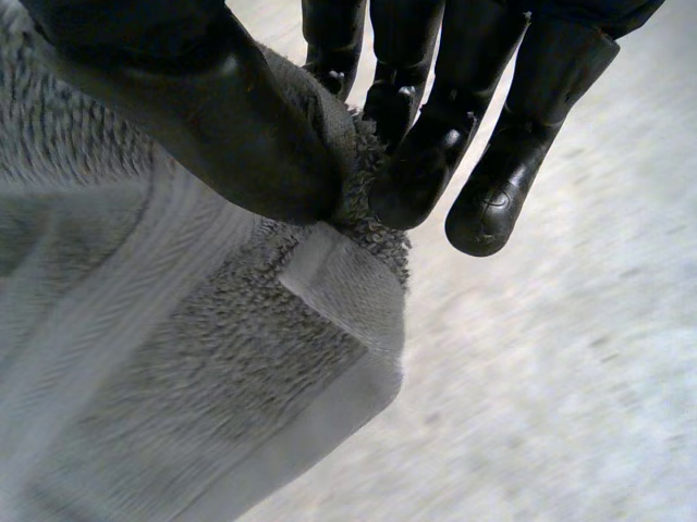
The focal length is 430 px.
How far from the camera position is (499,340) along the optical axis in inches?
22.32

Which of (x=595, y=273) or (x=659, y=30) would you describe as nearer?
(x=595, y=273)

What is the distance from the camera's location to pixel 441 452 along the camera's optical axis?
50.1cm

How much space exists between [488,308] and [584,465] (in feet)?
0.725

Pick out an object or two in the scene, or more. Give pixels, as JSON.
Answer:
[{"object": "towel", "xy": [217, 371]}]

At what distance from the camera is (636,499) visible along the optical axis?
0.518 m

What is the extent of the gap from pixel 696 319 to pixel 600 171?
26.1 centimetres

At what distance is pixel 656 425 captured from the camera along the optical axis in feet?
1.825

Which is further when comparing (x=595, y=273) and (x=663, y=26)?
(x=663, y=26)

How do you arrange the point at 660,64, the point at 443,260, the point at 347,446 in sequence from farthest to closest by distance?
the point at 660,64
the point at 443,260
the point at 347,446

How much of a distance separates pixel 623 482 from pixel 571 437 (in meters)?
0.079

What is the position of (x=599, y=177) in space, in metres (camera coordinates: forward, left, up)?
(0.689, -0.412, 0.129)

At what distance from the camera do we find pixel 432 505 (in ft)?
1.571

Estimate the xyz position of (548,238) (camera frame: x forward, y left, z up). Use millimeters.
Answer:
(638, -304, 28)

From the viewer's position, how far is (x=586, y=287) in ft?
2.024

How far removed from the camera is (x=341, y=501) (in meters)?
0.468

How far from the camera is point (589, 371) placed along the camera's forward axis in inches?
22.48

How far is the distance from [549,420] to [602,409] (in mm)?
80
